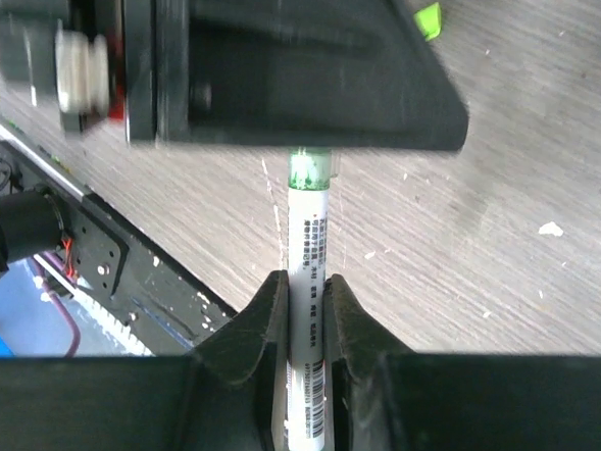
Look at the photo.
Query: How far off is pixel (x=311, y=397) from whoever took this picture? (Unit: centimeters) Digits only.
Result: 12.5
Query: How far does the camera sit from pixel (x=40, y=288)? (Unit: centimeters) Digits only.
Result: 51.2
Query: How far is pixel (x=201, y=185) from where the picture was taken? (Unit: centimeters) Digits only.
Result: 34.7
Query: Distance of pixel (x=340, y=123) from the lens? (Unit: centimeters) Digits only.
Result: 10.5
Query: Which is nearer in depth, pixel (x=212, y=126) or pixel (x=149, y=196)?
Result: pixel (x=212, y=126)
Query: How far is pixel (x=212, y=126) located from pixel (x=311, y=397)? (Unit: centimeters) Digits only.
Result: 8.1
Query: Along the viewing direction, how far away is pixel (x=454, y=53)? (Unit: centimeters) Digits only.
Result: 22.8
